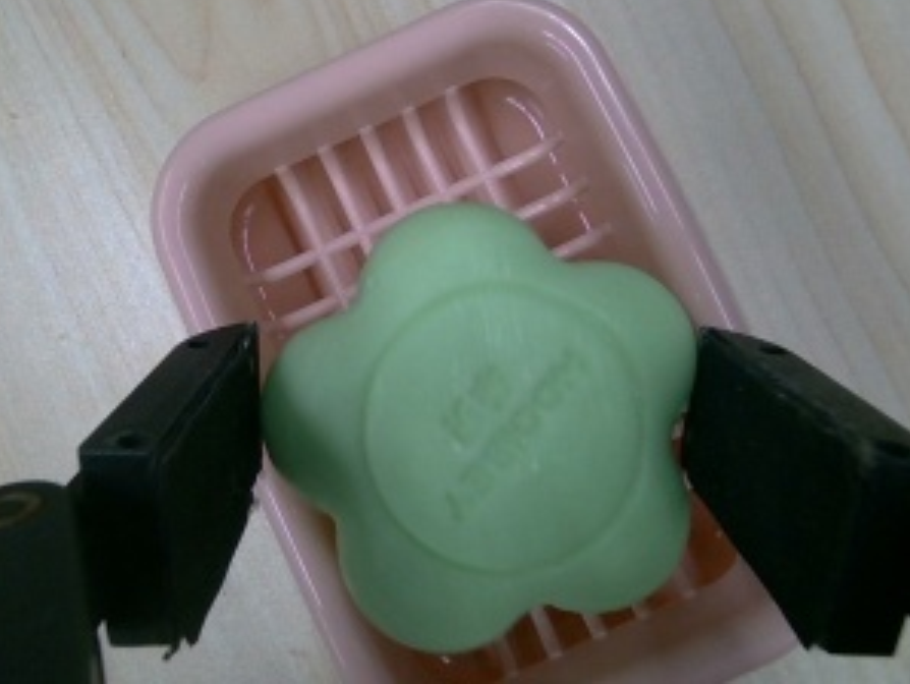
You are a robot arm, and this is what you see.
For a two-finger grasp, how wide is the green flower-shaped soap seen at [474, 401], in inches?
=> 2.2
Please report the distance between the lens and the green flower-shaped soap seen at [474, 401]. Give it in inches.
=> 3.6
